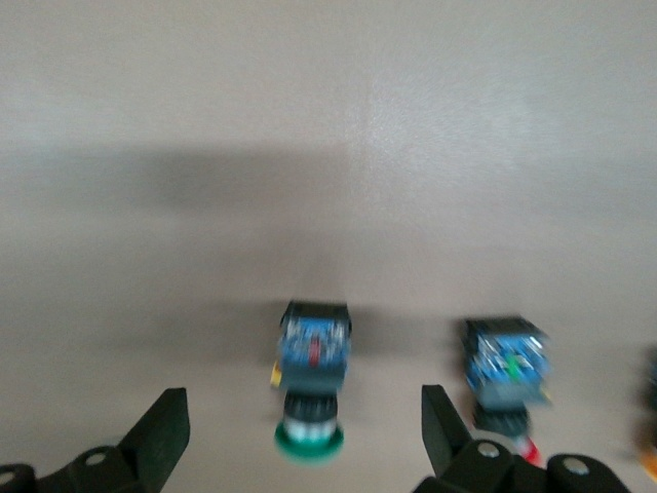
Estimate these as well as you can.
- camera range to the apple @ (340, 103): no apple visible
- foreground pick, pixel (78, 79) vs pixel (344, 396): pixel (78, 79)
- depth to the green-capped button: 191 mm
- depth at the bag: no bag in view
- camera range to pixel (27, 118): 194 mm
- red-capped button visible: 1
